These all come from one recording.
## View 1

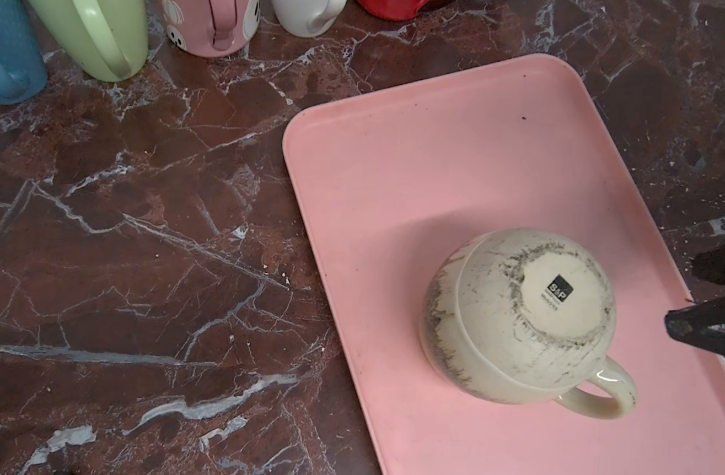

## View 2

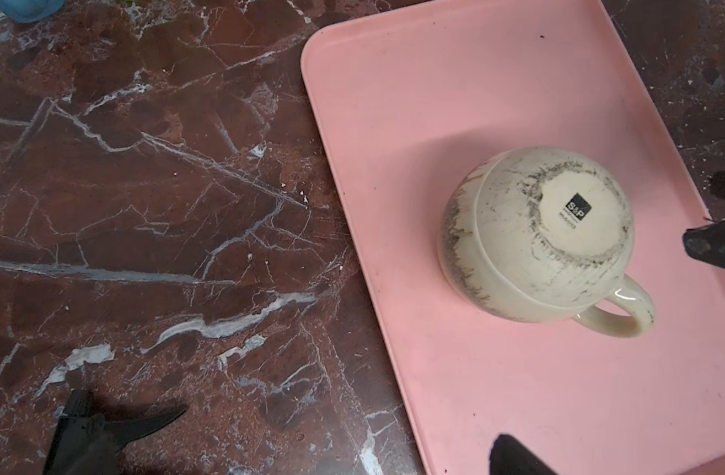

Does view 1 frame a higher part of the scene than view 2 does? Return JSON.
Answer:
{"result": "yes"}
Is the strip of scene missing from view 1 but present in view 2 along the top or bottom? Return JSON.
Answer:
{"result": "bottom"}
